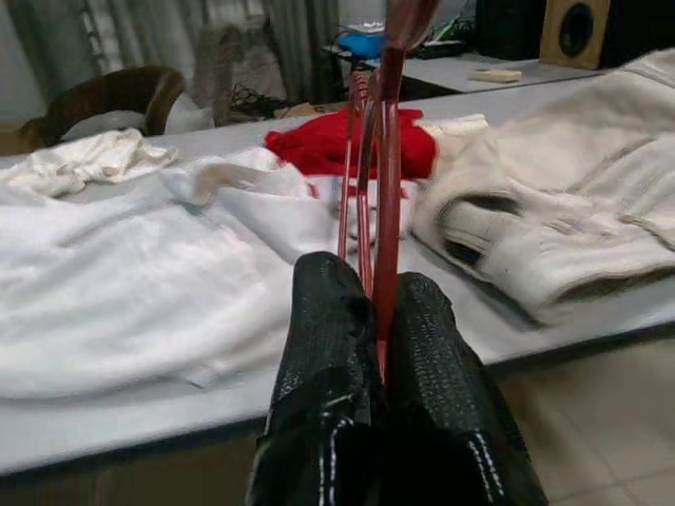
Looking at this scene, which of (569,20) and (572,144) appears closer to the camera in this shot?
(572,144)

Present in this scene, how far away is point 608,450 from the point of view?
914 mm

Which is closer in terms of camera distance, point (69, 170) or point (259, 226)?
point (259, 226)

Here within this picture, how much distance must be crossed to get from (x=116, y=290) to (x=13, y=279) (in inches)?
2.95

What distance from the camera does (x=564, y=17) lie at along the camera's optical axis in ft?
3.301

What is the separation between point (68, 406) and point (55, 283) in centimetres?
9.6

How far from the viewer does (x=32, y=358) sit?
257mm

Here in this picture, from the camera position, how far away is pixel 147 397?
23.5 cm

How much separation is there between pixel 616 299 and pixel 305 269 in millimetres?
259

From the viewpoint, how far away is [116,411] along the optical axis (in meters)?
0.229

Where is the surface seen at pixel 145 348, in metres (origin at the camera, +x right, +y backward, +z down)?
(-0.117, -0.259, 0.061)

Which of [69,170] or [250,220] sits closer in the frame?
[250,220]

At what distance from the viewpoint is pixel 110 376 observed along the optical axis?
24.6 cm

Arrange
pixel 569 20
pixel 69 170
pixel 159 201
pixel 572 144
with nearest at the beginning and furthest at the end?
pixel 159 201, pixel 572 144, pixel 69 170, pixel 569 20

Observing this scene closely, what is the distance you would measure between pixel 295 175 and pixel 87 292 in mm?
163

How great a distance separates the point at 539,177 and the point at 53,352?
39.8 cm

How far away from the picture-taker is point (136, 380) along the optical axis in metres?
0.243

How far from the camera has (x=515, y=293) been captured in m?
0.261

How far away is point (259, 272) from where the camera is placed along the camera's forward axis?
0.282m

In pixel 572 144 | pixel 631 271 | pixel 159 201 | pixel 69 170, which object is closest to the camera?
pixel 631 271

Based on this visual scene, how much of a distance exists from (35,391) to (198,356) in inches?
3.59

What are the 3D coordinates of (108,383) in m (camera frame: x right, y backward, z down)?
(-0.131, -0.242, 0.077)

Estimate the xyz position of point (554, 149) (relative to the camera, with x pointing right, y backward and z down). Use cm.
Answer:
(22.0, -43.3, -10.1)
